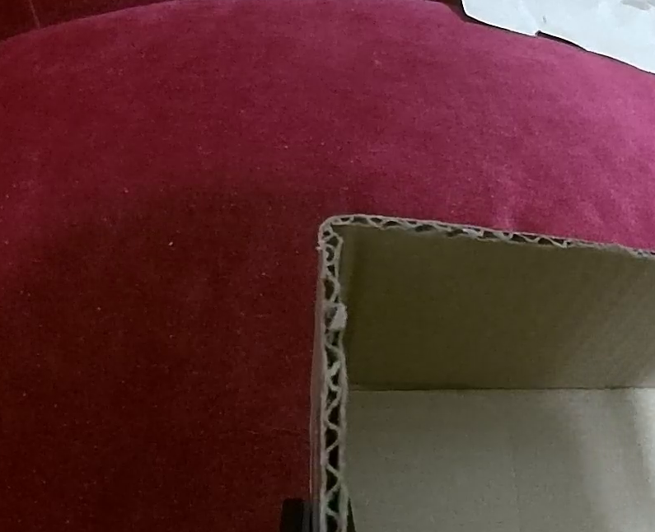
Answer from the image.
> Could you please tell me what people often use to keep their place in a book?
A bookmark
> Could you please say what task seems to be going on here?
The gripper seems to be reaching for or holding the side of a cardboard box.
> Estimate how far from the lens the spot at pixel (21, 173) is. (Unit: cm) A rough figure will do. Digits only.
20
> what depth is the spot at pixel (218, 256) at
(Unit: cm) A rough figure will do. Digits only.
17
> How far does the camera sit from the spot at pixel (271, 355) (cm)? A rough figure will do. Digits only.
15
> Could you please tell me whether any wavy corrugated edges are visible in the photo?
Yes, wavy corrugated edges are visible.
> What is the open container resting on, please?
A red, velvety surface
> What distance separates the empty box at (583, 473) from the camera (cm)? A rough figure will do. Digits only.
13
